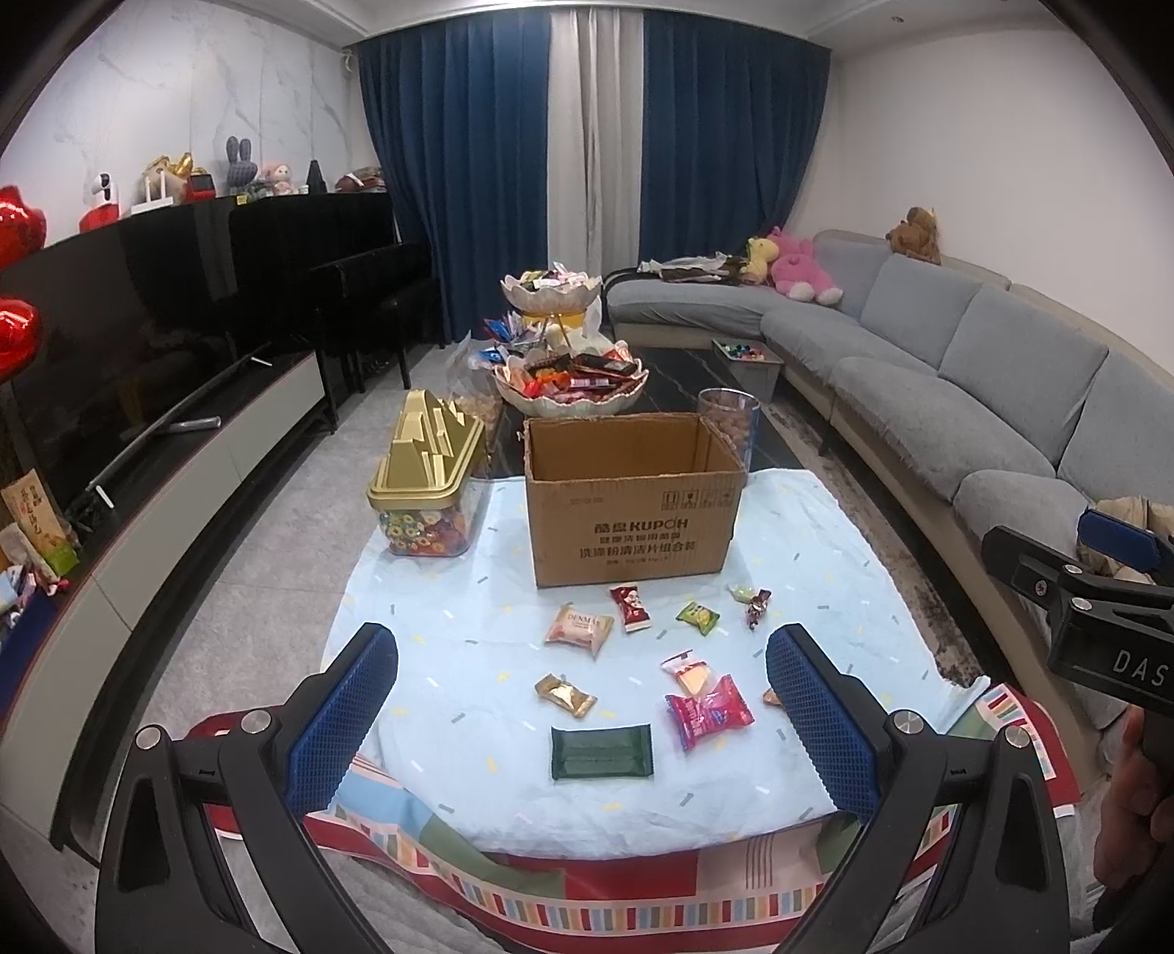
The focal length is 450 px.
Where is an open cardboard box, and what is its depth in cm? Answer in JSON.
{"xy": [631, 499], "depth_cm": 46.0}
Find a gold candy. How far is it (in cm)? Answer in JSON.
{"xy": [565, 693], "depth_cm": 40.8}
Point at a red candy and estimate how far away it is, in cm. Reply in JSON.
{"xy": [630, 605], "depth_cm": 48.7}
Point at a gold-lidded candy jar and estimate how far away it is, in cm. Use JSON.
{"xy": [429, 477], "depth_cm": 52.0}
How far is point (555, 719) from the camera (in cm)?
39.2
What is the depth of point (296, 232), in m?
1.43
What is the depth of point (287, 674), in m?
0.83
